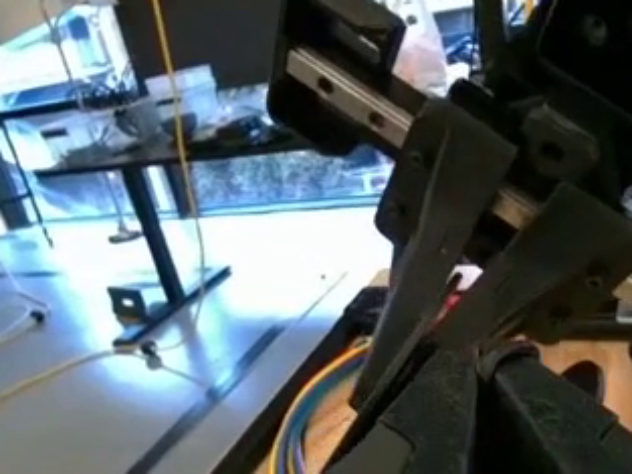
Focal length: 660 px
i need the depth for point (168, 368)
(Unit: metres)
It's roughly 2.654 metres from the lens.
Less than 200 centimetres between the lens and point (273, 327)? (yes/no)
No.
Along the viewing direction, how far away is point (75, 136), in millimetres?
About 2676 millimetres.
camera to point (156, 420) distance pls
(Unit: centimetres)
Estimated at 229.0 centimetres.
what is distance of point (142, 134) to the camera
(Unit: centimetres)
It's roughly 268.8 centimetres from the lens.
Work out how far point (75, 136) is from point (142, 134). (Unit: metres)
It comes to 0.246 metres.
